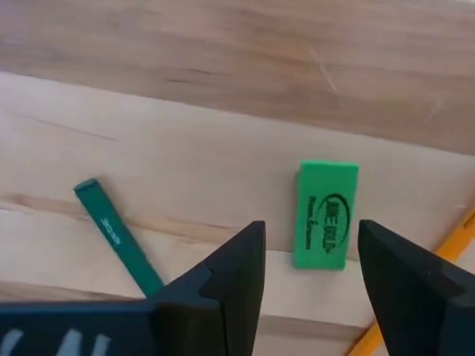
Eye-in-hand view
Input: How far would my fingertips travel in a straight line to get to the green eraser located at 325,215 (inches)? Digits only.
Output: 0.4
